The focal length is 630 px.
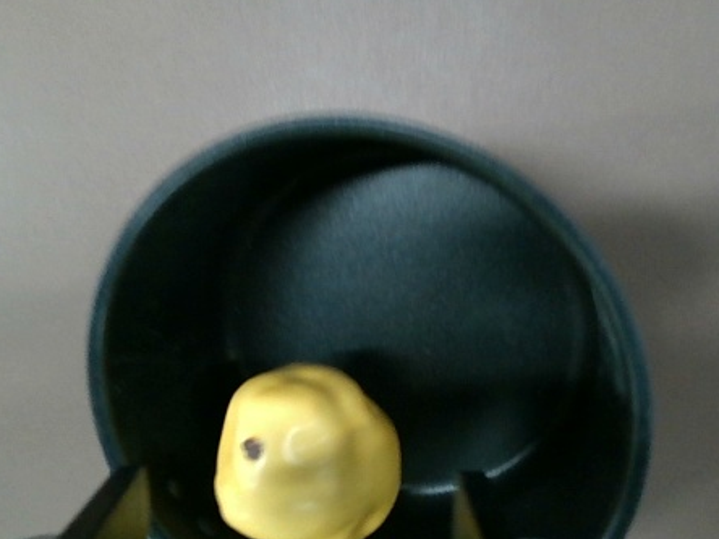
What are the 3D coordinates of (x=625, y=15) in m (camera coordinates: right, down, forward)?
(0.094, -0.090, 0.222)

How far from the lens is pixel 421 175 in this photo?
23.8 cm

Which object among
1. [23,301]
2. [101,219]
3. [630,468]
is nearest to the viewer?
[630,468]

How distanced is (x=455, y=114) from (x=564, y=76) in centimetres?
4.1

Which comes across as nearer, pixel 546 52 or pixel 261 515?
pixel 261 515

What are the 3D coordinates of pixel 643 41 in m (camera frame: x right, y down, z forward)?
(0.101, -0.081, 0.222)

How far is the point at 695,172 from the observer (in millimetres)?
226

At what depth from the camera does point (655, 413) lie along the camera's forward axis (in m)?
0.246

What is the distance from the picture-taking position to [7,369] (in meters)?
0.327

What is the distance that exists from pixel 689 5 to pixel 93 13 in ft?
0.790

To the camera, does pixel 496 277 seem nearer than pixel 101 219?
Yes

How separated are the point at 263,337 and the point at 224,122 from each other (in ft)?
0.307

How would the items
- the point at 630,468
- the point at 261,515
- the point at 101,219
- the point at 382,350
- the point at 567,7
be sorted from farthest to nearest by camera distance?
the point at 101,219
the point at 382,350
the point at 567,7
the point at 261,515
the point at 630,468

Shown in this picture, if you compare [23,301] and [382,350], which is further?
[23,301]

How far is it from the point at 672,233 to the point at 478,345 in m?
0.082

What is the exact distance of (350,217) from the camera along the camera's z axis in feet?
0.807

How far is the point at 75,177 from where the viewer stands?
0.961 feet

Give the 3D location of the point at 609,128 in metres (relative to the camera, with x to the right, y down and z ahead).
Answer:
(0.091, -0.052, 0.230)

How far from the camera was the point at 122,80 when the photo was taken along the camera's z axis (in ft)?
0.908

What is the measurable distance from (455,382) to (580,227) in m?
0.077

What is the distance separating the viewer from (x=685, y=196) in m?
0.228

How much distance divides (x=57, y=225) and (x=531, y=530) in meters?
0.249

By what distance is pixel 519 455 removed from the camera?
0.250 meters
